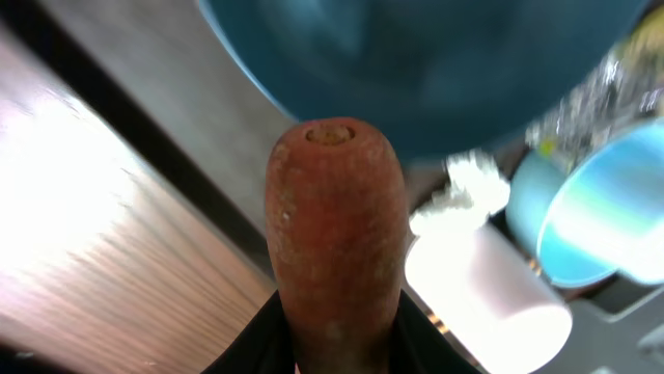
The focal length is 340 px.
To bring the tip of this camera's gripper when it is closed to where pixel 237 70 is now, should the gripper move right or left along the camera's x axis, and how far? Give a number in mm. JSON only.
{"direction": "left", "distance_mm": 46}

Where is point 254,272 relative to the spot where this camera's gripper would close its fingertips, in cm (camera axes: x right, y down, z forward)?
(-5.0, 2.1, 12.2)

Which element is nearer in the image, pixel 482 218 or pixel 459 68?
pixel 459 68

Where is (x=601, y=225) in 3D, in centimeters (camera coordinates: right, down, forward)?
(15.3, 2.2, 19.1)

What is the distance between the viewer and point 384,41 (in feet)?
0.56

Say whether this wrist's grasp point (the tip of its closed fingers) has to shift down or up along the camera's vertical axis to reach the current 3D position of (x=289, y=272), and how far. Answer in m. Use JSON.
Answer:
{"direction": "up", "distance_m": 0.017}

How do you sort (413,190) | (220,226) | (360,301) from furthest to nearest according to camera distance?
(413,190), (220,226), (360,301)

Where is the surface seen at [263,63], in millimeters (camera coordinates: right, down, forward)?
(-27, -47, 126)

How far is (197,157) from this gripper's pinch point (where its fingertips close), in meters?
0.12

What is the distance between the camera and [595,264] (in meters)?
0.23

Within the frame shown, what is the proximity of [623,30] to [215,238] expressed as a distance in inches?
8.99

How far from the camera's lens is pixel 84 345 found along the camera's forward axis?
0.678 feet

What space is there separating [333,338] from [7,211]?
0.18 meters

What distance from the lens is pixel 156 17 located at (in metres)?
0.14

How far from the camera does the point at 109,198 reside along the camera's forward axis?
17.1 cm

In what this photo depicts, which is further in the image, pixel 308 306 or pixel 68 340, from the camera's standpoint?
pixel 68 340

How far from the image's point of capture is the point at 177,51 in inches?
5.94

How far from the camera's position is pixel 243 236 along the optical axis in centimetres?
20.1

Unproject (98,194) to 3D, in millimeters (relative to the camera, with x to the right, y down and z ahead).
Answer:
(-120, 3, 169)

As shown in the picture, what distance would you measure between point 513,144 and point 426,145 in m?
0.10

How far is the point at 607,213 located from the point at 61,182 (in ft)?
0.94

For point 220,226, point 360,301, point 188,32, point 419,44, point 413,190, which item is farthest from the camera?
point 413,190

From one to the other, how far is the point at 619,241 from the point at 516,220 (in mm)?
58

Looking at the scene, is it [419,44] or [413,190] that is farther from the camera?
[413,190]

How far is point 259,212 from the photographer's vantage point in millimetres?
198

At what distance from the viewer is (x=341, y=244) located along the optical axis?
61mm
